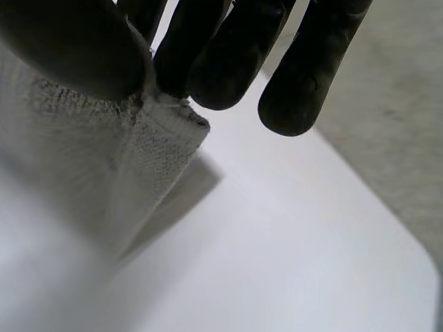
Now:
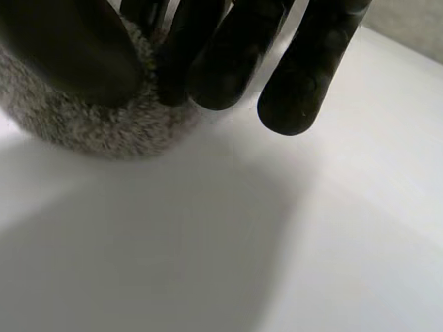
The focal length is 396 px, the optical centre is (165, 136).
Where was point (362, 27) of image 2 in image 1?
hidden
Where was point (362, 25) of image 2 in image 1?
hidden
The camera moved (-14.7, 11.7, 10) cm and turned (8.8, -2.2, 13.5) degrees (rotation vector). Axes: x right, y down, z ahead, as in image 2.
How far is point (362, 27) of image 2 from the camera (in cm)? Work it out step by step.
Same point in image 1: hidden, so can't triangulate
Depth by eye ≈ 61.5 cm
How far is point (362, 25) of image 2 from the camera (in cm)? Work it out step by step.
Same point in image 1: hidden, so can't triangulate
Depth by eye ≈ 62.0 cm
